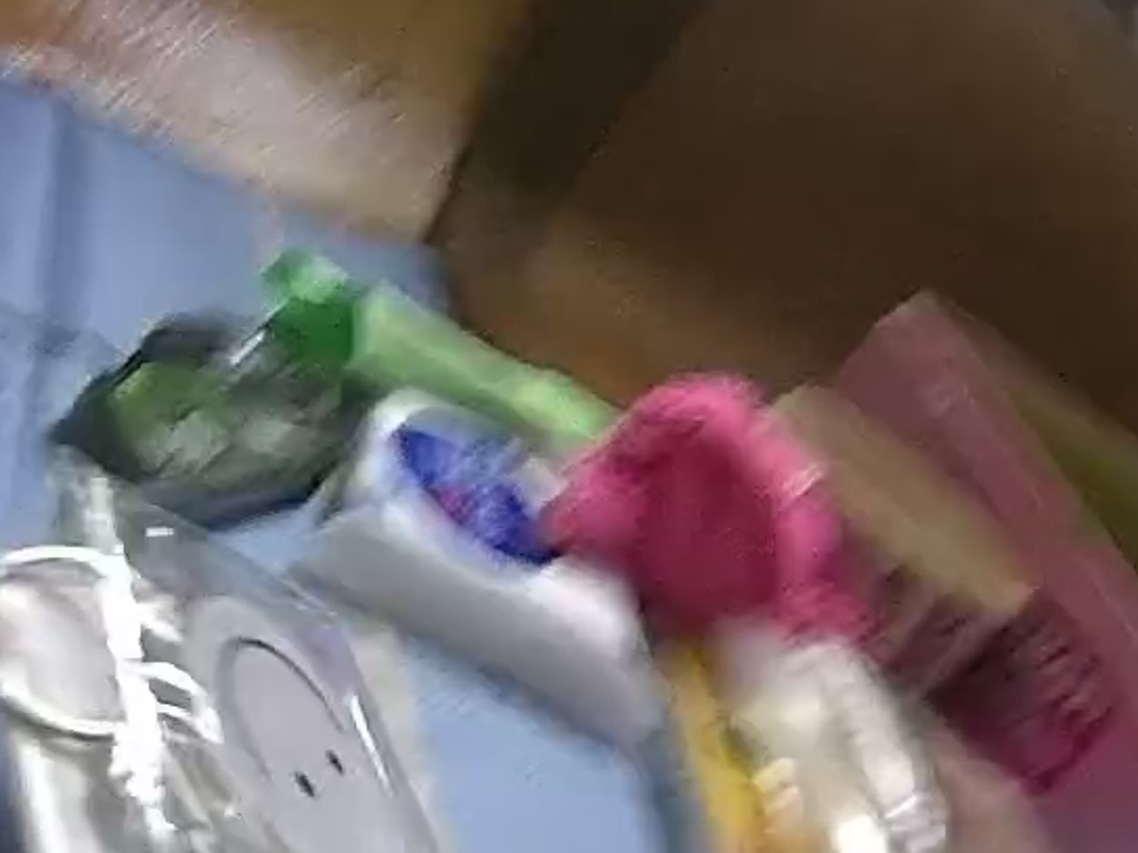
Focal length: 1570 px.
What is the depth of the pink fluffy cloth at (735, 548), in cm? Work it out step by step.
True size: about 6.5 cm
Edge pixels: (614, 428), (822, 635)
Size in the image = sqrt((822 - 614)^2 + (635 - 428)^2) = 293 px
Distance = focal length * true size / size in the image = 1570 * 6.5 / 293 = 34.8 cm
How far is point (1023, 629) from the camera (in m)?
0.395
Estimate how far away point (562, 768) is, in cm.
29.7
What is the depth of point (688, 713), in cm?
31.9
